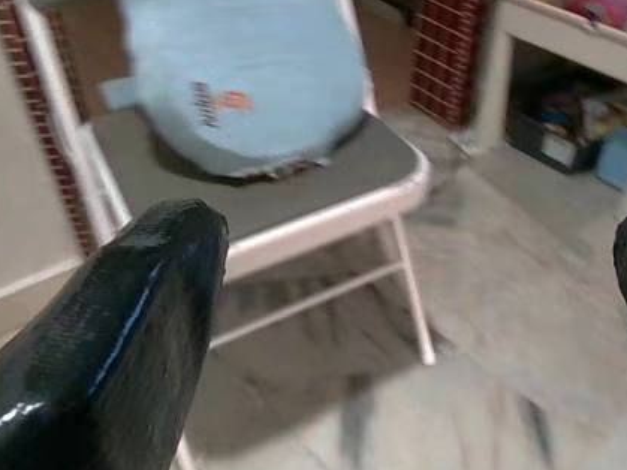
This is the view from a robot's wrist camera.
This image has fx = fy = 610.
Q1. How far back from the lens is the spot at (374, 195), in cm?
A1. about 74.6 centimeters

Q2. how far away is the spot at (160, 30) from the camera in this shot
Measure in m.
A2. about 0.703 meters

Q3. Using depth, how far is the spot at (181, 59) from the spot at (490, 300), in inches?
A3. about 28.4 inches

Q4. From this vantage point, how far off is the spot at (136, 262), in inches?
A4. about 2.9 inches

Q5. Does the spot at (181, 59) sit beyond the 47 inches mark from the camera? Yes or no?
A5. no

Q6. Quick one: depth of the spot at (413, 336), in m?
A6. about 1.069 meters

